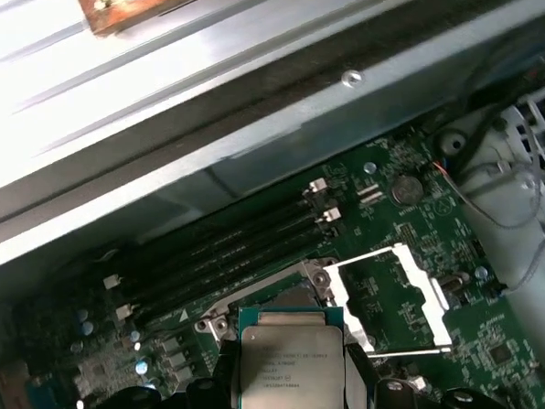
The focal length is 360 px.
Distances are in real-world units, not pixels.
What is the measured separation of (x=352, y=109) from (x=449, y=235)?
0.132 metres

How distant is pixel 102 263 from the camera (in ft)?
0.786

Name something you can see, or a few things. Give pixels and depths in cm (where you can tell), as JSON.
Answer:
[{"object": "cpu", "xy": [284, 367], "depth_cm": 14.2}, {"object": "cover", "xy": [424, 295]}]

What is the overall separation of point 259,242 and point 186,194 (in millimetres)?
79

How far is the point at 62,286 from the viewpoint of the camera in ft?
0.787

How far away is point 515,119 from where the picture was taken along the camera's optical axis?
24.9 centimetres

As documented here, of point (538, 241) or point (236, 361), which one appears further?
point (538, 241)

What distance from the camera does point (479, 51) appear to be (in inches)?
6.13

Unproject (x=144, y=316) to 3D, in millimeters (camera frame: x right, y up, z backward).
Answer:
(-83, -73, -233)

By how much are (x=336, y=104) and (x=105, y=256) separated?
0.181 m

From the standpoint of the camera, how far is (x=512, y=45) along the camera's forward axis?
0.497 feet

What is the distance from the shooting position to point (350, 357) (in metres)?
0.132

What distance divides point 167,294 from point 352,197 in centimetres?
13.9

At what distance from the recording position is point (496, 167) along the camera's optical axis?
10.16 inches

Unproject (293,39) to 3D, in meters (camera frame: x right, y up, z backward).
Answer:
(0.016, 0.126, -0.278)

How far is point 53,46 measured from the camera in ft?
0.923

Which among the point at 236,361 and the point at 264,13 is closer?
the point at 236,361

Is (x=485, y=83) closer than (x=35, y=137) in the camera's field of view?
Yes
